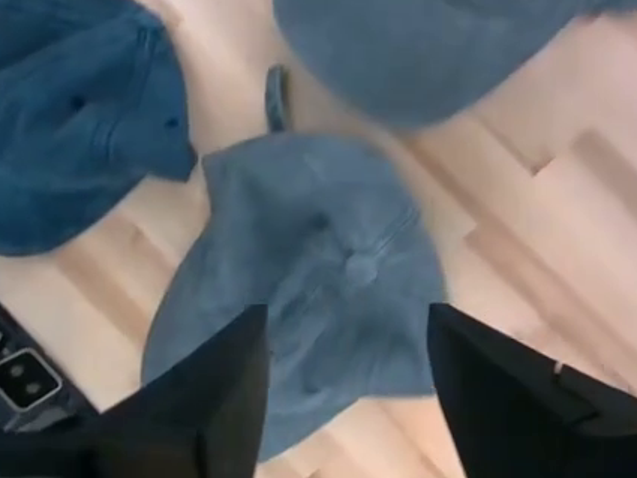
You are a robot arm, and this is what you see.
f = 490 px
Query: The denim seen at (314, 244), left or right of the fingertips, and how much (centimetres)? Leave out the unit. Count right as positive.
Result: -1.2
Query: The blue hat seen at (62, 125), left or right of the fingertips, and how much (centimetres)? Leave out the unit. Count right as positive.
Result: -17.2
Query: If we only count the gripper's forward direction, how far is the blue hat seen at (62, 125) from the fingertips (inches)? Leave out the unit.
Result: 8.7
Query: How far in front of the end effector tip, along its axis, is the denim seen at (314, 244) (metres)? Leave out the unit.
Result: 0.173
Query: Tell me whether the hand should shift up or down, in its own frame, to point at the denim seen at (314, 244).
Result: down
